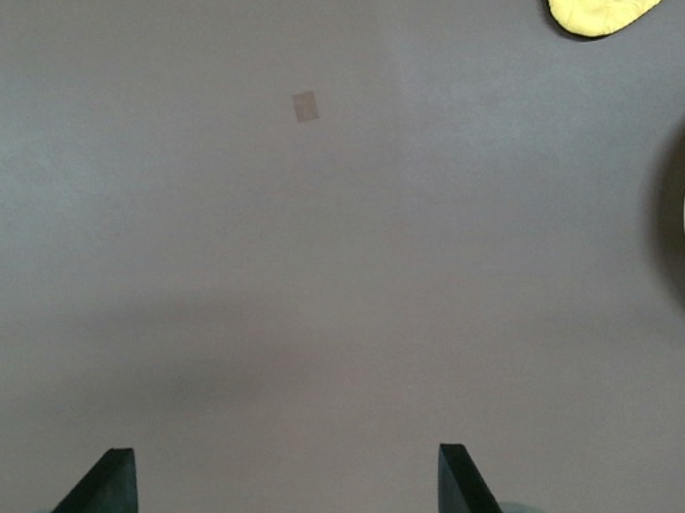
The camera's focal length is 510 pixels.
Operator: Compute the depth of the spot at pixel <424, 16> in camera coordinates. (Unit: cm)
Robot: That's 53.8 cm.
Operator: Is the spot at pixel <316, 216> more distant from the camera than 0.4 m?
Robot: yep
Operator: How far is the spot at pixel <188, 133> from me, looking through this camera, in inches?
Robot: 21.6 in or so.
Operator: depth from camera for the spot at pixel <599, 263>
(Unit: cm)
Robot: Somewhere near 56.7 cm.
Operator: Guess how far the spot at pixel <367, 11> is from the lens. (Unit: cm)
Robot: Its depth is about 53.7 cm.
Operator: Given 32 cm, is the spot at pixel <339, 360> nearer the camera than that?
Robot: nope
